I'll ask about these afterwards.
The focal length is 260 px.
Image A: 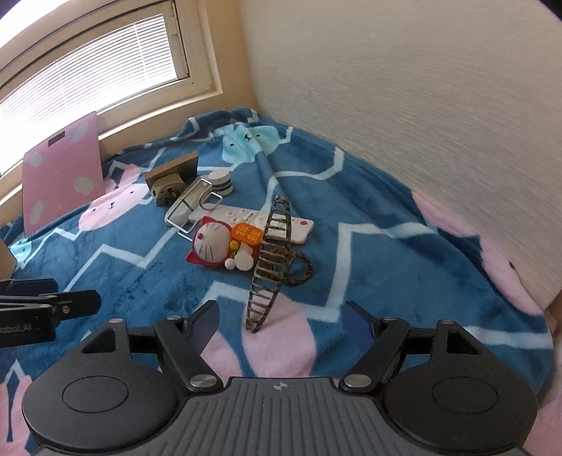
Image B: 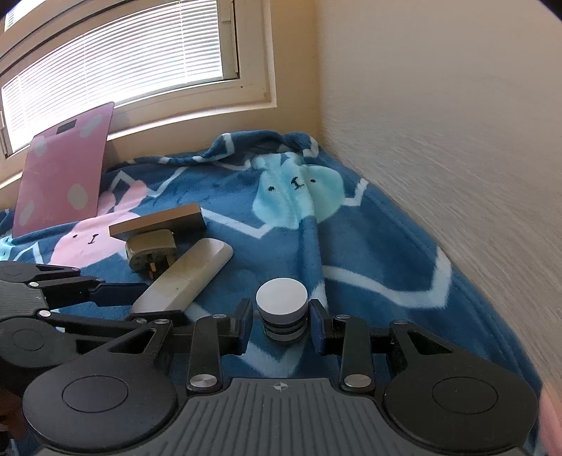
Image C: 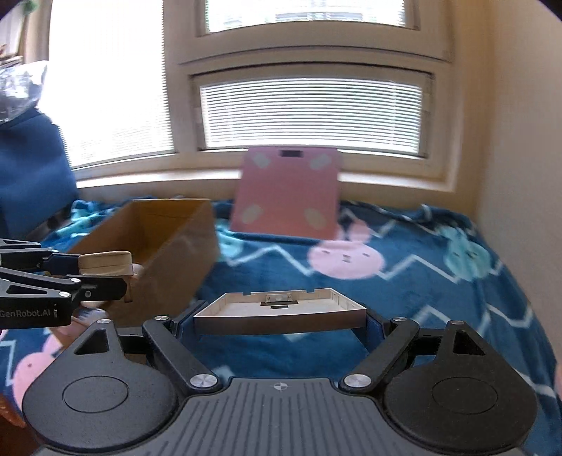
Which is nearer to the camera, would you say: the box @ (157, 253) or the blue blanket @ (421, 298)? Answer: the box
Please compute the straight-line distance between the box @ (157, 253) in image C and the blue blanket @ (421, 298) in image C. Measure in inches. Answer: 17.1 inches
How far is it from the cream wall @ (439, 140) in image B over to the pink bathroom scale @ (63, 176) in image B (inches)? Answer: 22.3 inches
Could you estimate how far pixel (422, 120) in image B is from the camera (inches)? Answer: 7.3 inches
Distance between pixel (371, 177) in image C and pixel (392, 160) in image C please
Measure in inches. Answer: 3.4 inches
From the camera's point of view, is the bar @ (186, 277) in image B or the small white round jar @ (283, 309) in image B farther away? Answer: the bar
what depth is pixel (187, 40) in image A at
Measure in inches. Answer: 19.6 inches
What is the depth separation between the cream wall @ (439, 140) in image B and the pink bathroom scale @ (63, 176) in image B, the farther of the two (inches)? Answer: 7.2 inches
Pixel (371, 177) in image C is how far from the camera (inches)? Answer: 26.1 inches
